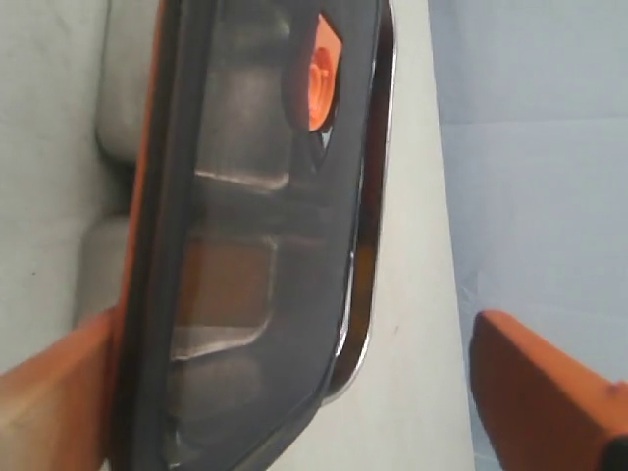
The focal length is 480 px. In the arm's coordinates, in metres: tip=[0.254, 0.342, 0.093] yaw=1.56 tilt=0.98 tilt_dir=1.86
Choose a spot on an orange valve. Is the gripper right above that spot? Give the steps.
Orange valve: at (328, 48)
Where the gripper would land: (58, 275)
Gap right in the image ≈ 0.073 m
Gap up in the image ≈ 0.090 m
Image right, in the arm's axes = (cos(yaw), sin(yaw)) = (cos(1.56), sin(1.56)) = (0.011, 1.000)
Image up, in the arm's axes = (-sin(yaw), cos(yaw)) = (-1.000, 0.011)
Move = gap right × image right + gap up × image up = 0.073 × (0.011, 1.000) + 0.090 × (-1.000, 0.011) = (-0.089, 0.074) m
New position = tip + move = (0.254, 0.342) + (-0.089, 0.074) = (0.165, 0.416) m
Length of the move = √((-0.089)² + 0.074²) = 0.116 m
Lined up (within 0.02 m)? 0.116 ≥ 0.02, so no
